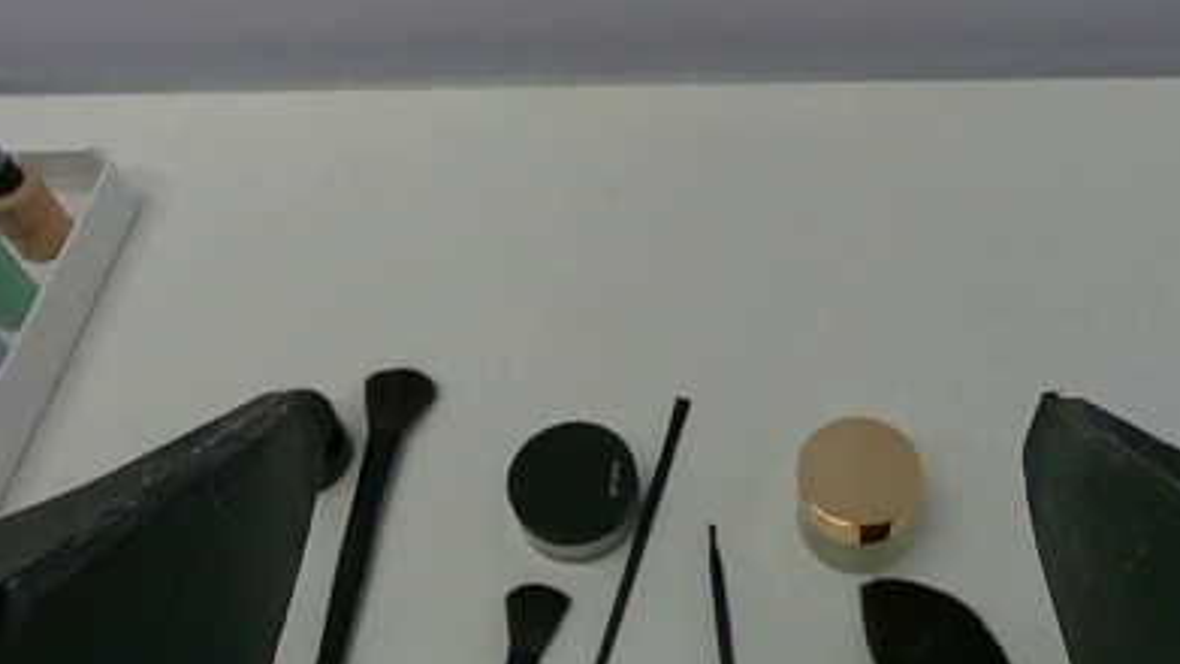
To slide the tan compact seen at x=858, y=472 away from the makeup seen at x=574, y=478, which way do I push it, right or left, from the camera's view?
right
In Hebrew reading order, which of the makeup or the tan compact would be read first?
the tan compact
